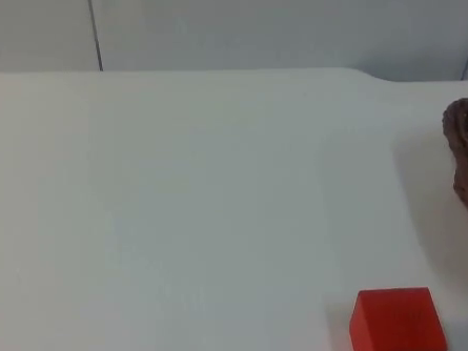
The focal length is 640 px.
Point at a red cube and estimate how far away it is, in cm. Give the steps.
Pixel: (399, 342)
Edge pixels: (352, 339), (443, 333)
Size in pixels = √((443 - 352)² + (339 - 333)²) = 91 px
Physical size ≈ 6.3 cm
Depth = focal length × physical size / size in pixels = 640 × 6.3 / 91 = 44.3 cm
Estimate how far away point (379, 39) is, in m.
0.676
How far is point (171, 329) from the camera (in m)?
0.482
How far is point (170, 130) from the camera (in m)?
0.631
